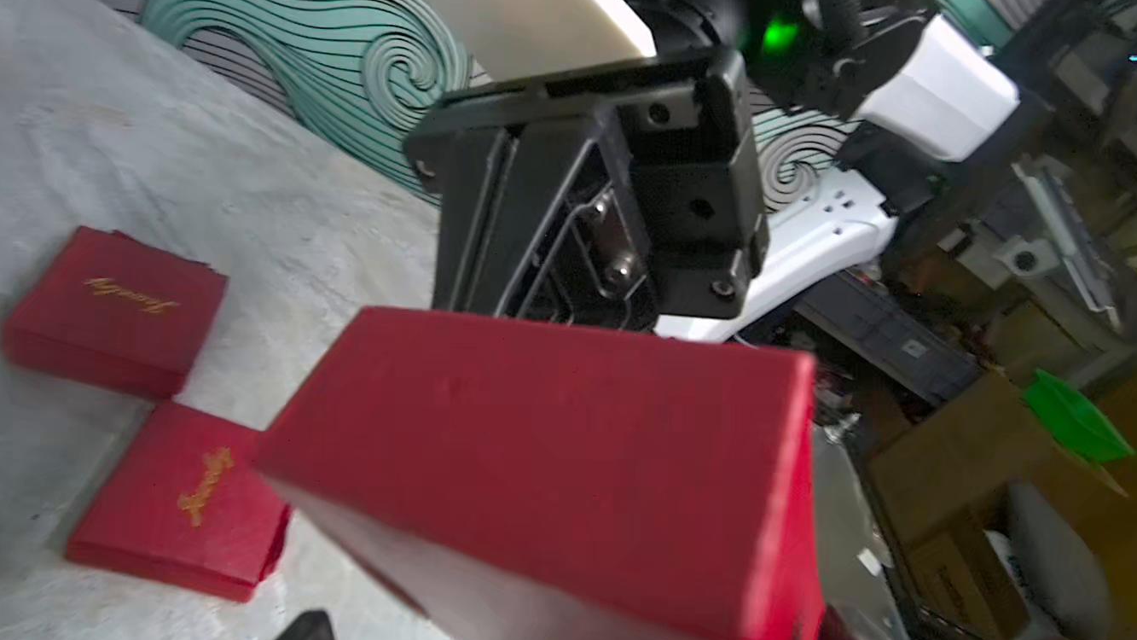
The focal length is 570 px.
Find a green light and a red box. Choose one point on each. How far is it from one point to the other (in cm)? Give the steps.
Green light: at (782, 30), depth ≈ 24.3 cm
Red box: at (111, 325), depth ≈ 32.3 cm
Offset in the image plane ≈ 36.9 cm
Depth offset = 32.3 - 24.3 = 8.0 cm
Distance = √(offset in the image plane² + depth offset²) = √(36.9² + 8.0²) = 37.8 cm
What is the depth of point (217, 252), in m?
0.442
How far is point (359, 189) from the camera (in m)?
0.595
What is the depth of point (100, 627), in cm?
26.3
